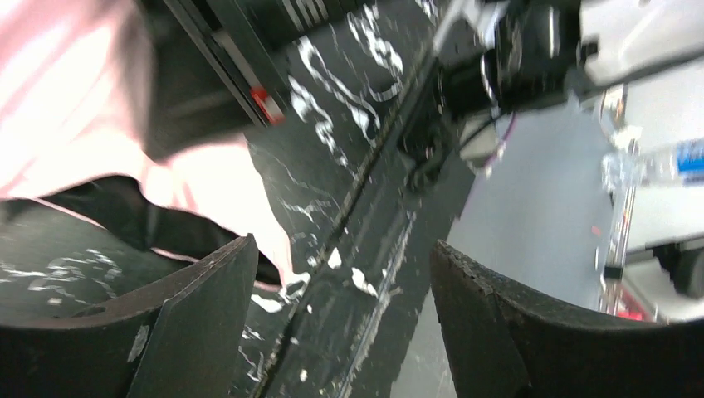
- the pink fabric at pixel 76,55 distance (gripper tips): 8 inches
